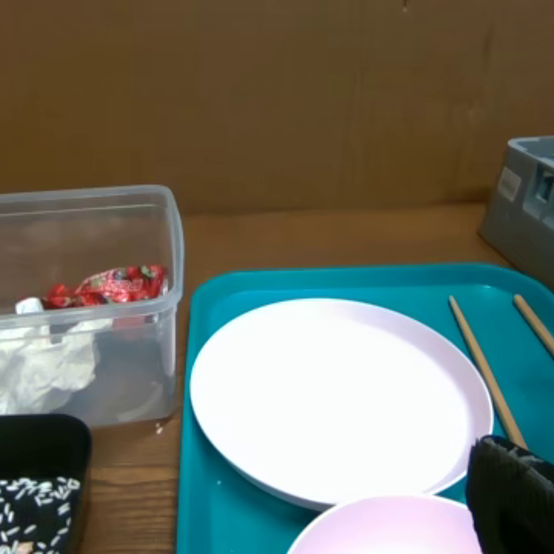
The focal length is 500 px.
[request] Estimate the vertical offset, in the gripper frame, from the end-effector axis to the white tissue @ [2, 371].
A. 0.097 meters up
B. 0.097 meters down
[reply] B.
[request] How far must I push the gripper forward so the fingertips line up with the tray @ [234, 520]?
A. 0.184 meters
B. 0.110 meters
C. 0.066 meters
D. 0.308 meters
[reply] B.
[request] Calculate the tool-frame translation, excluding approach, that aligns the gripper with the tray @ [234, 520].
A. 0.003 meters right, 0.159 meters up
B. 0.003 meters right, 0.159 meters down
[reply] B.
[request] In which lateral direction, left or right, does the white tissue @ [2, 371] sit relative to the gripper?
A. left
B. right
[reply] A.
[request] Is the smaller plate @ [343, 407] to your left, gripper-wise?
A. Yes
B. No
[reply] B.
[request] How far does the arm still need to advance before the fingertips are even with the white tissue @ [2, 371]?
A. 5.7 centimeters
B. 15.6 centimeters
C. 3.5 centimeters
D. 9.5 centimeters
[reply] B.
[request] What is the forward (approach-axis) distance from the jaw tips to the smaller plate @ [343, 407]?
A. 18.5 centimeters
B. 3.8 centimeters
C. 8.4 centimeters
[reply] A.
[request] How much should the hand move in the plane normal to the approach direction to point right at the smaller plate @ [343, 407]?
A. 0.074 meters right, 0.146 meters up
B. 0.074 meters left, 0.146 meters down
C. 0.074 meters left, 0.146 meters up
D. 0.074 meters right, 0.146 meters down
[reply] D.
